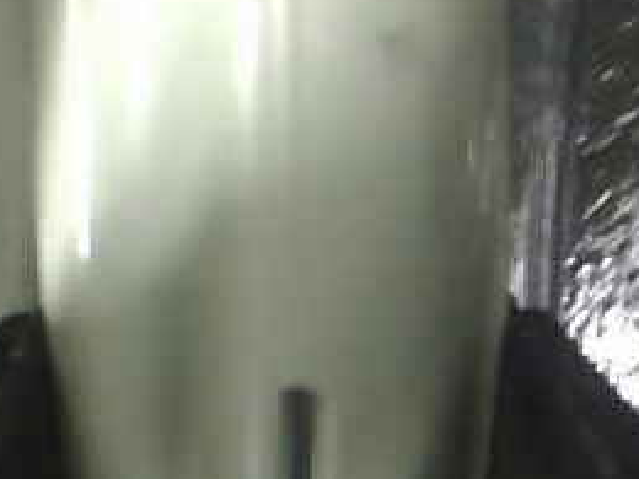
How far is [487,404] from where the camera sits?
10.5 centimetres

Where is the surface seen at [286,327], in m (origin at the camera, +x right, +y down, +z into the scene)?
(-0.002, 0.006, 0.084)

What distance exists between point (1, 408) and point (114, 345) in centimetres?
1.0

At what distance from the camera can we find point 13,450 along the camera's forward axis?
0.093 meters

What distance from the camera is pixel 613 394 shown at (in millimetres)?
100

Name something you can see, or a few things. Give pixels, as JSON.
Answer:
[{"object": "lunch box", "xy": [156, 207]}]

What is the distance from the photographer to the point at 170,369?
0.299ft

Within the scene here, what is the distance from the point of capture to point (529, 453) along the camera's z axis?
0.098 metres

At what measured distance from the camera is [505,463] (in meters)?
0.105

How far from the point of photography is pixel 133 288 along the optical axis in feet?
0.299

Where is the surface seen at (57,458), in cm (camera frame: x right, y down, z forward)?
(-2.3, 1.9, 10.7)

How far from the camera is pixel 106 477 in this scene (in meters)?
0.101
